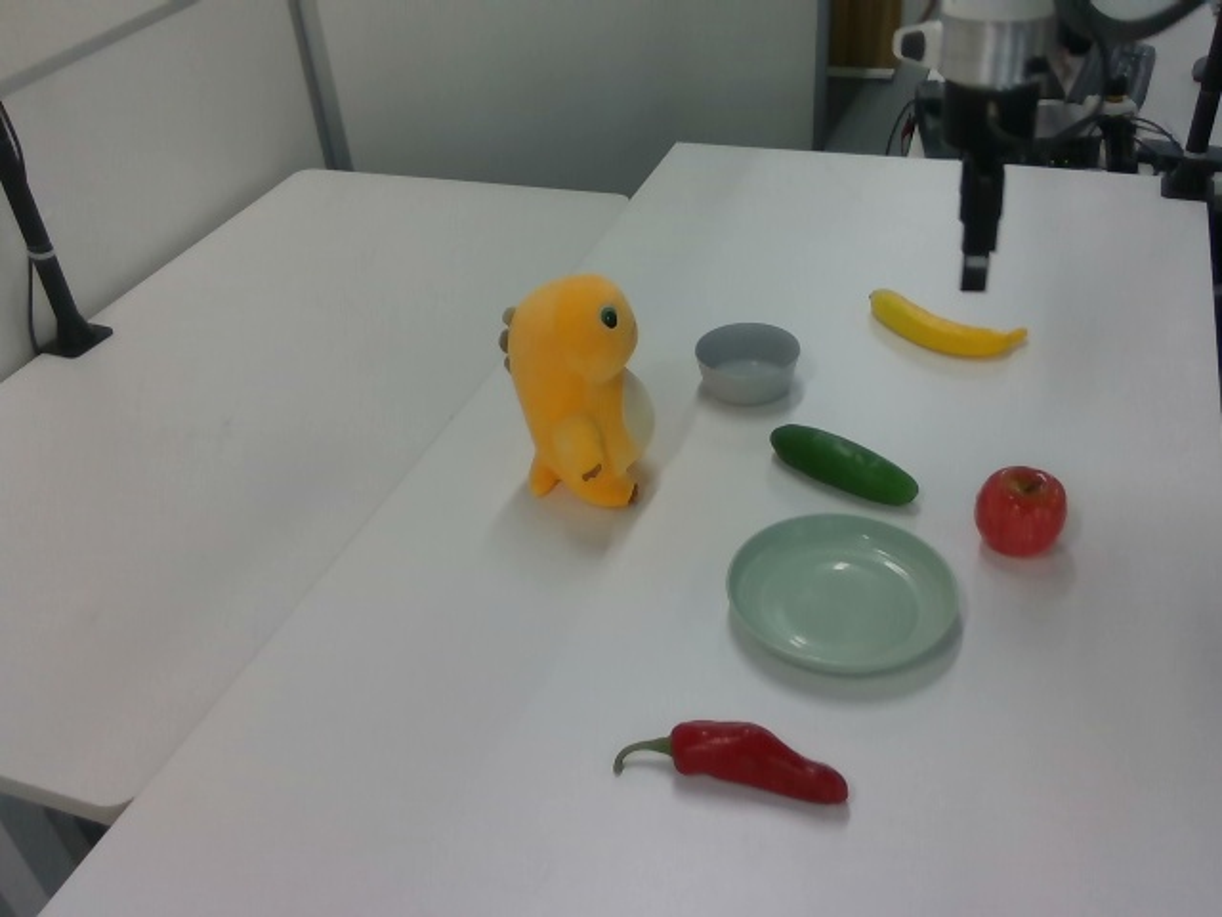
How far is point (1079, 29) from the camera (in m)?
0.802
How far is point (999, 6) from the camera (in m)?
0.869
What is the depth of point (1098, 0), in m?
0.769
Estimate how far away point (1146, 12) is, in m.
0.765
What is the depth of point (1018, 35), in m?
0.877
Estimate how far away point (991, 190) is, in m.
0.919
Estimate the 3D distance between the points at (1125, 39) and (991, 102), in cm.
15.6
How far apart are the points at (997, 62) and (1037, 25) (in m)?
0.037
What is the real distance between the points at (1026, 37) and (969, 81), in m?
0.050
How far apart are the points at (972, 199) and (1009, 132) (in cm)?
6.0
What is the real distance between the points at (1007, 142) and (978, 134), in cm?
2.4
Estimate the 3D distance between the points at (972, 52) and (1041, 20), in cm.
5.3
